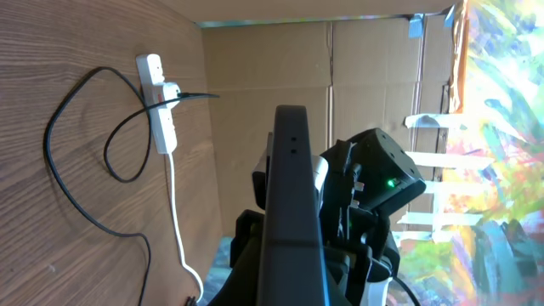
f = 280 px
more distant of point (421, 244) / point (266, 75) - Point (421, 244).
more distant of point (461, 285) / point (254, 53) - Point (461, 285).
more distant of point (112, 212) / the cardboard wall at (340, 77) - The cardboard wall at (340, 77).
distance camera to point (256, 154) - 1.059 m.
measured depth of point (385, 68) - 0.960 m.
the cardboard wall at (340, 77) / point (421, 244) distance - 0.770 m.
